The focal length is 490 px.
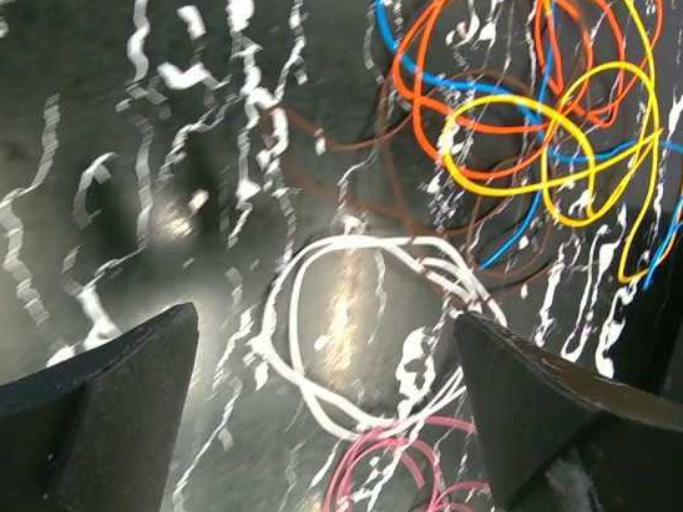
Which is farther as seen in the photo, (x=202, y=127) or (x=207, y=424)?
(x=207, y=424)

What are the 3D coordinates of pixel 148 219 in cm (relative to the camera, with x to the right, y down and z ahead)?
(-7.6, -1.4, 19.0)

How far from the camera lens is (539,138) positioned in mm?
275

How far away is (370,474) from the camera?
0.884ft

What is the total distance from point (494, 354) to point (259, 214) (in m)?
0.128

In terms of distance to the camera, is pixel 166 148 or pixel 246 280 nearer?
pixel 166 148

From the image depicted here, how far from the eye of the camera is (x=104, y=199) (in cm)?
18.1

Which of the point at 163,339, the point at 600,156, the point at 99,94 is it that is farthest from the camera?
the point at 600,156

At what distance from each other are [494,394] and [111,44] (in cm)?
17.1

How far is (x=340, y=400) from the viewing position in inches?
9.83

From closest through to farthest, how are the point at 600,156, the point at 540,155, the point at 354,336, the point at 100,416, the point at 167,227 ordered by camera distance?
the point at 100,416, the point at 167,227, the point at 354,336, the point at 540,155, the point at 600,156

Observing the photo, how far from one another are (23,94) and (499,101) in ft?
0.706

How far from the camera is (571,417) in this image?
75 mm

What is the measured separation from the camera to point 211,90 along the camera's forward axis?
19.1 centimetres

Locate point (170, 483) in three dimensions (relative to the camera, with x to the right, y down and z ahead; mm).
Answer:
(-77, 103, 216)

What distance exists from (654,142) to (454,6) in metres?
0.182

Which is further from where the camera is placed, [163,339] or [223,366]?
[223,366]

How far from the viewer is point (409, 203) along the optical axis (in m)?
0.244

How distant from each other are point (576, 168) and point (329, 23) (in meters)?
0.178

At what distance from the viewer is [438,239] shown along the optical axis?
25.7 cm

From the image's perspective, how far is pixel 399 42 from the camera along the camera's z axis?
0.734ft

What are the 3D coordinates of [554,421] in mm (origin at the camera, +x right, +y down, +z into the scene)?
(35, 27, 79)

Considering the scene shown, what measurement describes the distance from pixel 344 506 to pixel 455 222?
167mm
